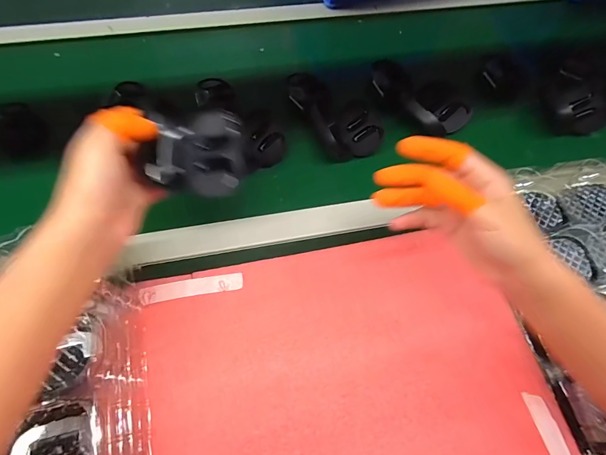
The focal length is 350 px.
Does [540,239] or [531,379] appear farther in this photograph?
[531,379]

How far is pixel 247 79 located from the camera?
1.922ft

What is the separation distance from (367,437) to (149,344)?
0.796 ft

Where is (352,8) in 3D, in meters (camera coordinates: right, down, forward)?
(0.095, -0.420, 0.674)

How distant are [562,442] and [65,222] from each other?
0.484 metres

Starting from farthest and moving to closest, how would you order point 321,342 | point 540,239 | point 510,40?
point 510,40 → point 321,342 → point 540,239

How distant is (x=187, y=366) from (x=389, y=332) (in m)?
0.219

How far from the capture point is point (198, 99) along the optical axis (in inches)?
20.66

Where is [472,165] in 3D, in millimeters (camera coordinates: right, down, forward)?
(141, -52, 291)

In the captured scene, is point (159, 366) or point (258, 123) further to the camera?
point (258, 123)

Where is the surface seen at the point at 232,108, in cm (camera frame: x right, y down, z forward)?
(-10.5, -17.8, 52.6)

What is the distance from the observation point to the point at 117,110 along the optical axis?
0.314 metres

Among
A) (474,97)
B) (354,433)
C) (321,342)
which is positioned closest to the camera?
(354,433)

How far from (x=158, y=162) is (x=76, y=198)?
110 mm

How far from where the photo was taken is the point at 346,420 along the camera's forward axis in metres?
0.346

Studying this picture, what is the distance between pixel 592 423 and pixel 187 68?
0.704 m

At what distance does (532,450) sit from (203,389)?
0.332 m

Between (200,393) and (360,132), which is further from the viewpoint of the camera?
(360,132)

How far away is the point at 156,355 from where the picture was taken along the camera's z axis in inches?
14.60

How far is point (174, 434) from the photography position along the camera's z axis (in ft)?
1.114

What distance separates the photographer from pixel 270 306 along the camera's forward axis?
0.397 metres

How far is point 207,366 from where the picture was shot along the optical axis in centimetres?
36.9

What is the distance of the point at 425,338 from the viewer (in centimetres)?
38.3
